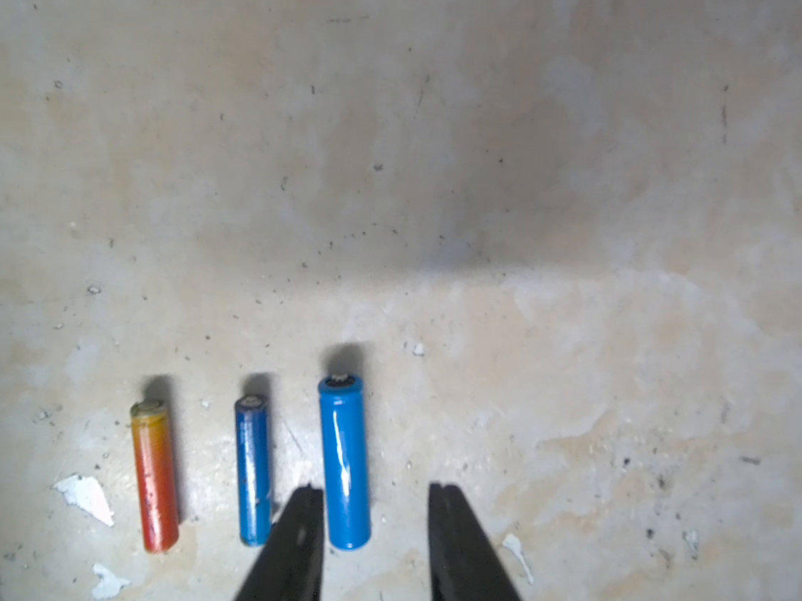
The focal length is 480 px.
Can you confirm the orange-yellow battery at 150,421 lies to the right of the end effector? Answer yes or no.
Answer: no
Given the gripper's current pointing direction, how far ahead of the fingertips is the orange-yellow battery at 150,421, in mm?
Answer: 40 mm
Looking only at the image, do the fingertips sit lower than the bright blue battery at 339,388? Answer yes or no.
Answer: yes
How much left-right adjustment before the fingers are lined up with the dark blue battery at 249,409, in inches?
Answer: left by 1.3 in
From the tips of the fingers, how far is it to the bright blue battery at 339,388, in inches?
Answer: 1.9 in
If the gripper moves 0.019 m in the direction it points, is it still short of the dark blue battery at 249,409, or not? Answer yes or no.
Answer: yes
